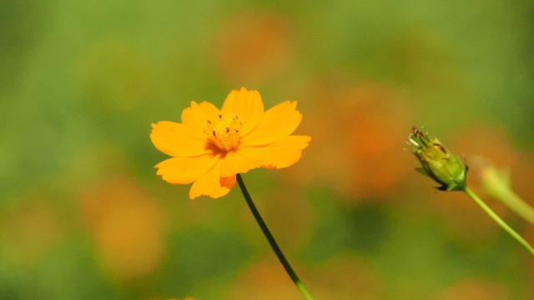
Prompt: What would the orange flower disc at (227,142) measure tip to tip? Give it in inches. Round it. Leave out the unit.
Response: 2

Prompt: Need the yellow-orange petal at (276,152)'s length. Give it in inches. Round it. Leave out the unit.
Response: 1

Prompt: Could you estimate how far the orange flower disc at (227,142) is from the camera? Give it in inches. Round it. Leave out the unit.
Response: 15

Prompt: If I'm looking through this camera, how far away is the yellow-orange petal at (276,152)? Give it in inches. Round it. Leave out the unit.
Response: 14

